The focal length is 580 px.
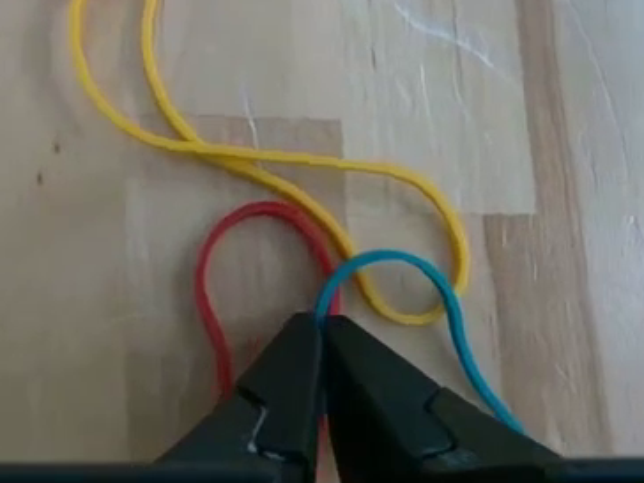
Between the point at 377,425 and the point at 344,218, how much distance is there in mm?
52

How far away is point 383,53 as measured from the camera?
0.124 meters

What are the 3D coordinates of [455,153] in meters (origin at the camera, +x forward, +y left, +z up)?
(0.126, -0.028, 0.019)

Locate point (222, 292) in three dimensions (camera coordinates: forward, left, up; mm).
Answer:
(108, 19, -10)

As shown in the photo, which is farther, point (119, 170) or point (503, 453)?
point (119, 170)

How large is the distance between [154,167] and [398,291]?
0.054m

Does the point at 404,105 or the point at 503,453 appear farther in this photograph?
the point at 404,105

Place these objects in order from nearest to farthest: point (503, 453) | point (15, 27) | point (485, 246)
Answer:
point (503, 453) < point (15, 27) < point (485, 246)

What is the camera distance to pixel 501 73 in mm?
132

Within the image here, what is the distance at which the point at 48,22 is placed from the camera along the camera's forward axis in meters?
0.106

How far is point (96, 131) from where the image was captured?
10.6 cm

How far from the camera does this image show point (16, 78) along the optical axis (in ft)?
0.338

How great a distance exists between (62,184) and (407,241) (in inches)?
2.68

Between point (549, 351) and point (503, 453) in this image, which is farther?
point (549, 351)

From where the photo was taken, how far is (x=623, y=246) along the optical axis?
13.4 centimetres

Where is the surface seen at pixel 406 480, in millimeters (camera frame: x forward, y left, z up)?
(65, -9, -27)

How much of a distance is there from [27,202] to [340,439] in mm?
69

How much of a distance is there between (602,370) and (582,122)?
2.18 inches

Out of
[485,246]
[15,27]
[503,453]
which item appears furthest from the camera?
[485,246]

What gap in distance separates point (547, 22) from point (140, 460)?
128 mm

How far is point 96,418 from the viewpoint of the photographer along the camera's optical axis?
9.9 centimetres

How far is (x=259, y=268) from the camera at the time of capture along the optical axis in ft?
0.363

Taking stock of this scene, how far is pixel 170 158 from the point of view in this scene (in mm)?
109
